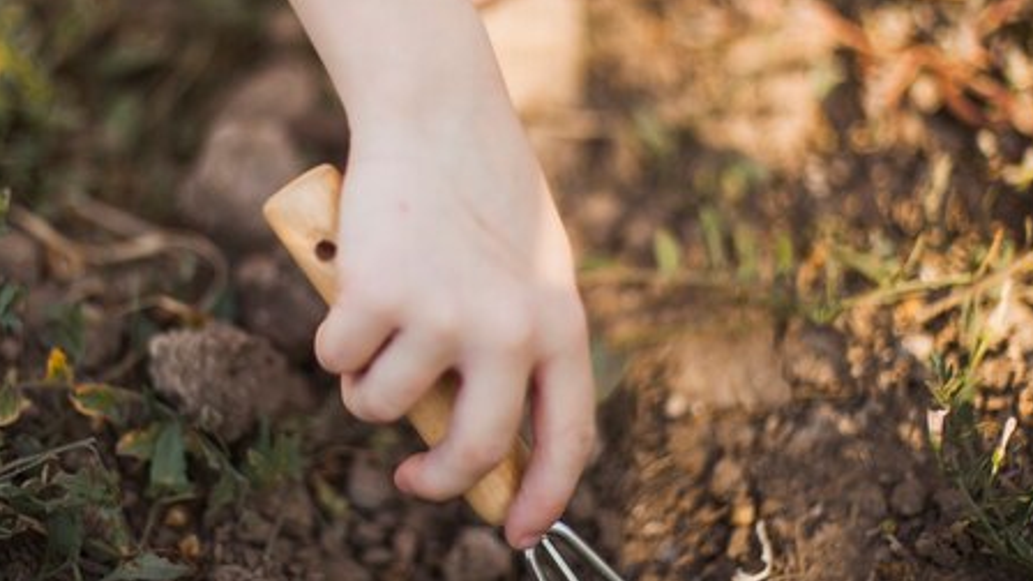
In terms of distance to the camera, between the small rock seen at (x=250, y=155) and the hand garden fork the larger belongs to the small rock.
The real-world length of the wooden handle comes to approximately 11.4 centimeters.
The object referred to as the small rock seen at (x=250, y=155) is roughly 7.1 centimeters long.
The wooden handle sits 54.6 centimeters from the camera.
